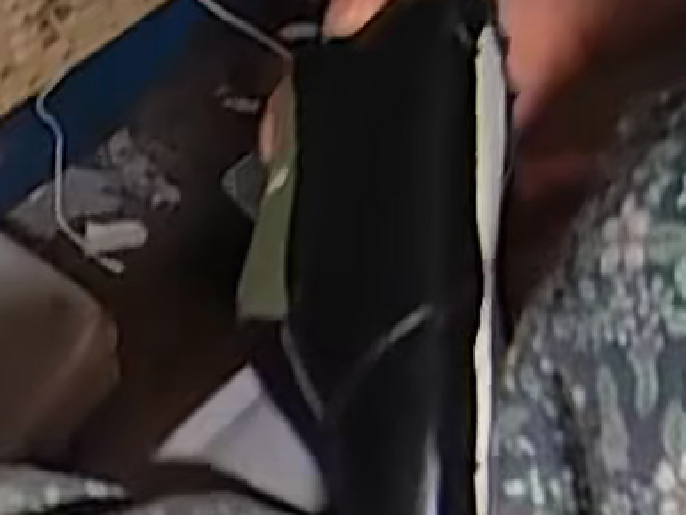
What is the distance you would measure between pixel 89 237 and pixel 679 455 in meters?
1.229

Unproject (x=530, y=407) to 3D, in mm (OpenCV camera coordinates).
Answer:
(57, 46, 429)

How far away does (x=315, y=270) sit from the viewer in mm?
483

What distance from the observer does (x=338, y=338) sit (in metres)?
0.469

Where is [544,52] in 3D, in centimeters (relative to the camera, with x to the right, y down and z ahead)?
(7.8, -8.0, 55.4)

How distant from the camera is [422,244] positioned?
47.8 cm

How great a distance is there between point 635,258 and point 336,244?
15.0 centimetres

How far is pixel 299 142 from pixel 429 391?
0.379 ft

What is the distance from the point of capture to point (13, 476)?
508 mm

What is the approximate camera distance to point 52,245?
1504 millimetres

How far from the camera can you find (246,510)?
0.514 metres

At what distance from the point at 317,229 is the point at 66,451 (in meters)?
0.922

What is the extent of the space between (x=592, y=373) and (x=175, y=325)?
1151mm

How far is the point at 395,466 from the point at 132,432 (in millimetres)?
979

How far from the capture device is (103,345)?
133.1 centimetres

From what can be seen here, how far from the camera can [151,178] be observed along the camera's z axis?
5.071ft

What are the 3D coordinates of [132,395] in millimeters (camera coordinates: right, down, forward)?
(-217, 142, 1432)

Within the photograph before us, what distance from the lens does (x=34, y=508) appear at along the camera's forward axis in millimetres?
511
